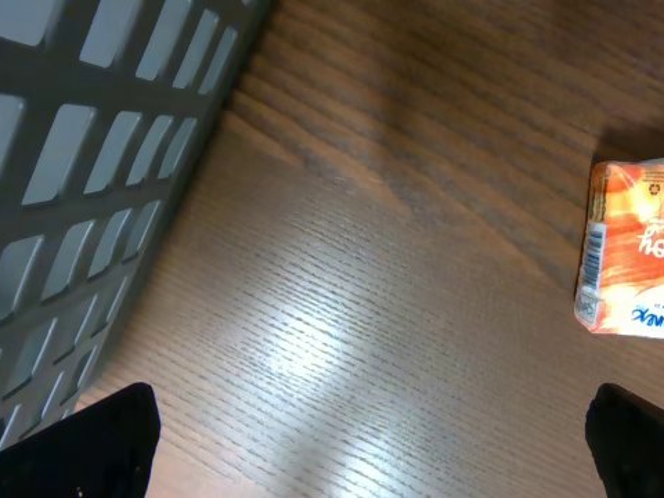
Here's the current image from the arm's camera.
Estimate the camera's range to the spot at pixel (558, 287).
[1] 59 cm
[2] 35 cm
[3] 21 cm
[4] 98 cm
Answer: [3] 21 cm
I'd like the distance from the camera to the spot at pixel (475, 421).
[1] 6 cm
[2] 23 cm
[3] 15 cm
[4] 9 cm
Answer: [2] 23 cm
what is the distance from camera to the spot at pixel (479, 383) minus the distance to the spot at pixel (599, 187)
[1] 6 cm
[2] 4 cm
Answer: [2] 4 cm
camera to the spot at pixel (173, 33) distance pls
[1] 13 cm
[2] 7 cm
[3] 4 cm
Answer: [1] 13 cm
Judging from the image, how far is the spot at pixel (569, 219) from the spot at pixel (599, 187)?
[1] 4 cm
[2] 2 cm
Answer: [2] 2 cm
What's the spatial distance between the spot at pixel (173, 33) and the spot at pixel (558, 287)?
[1] 38 cm
[2] 75 cm
[3] 19 cm
[4] 10 cm
Answer: [3] 19 cm
Report the depth value at the spot at pixel (147, 403).
[1] 5 cm
[2] 19 cm
[3] 10 cm
Answer: [3] 10 cm
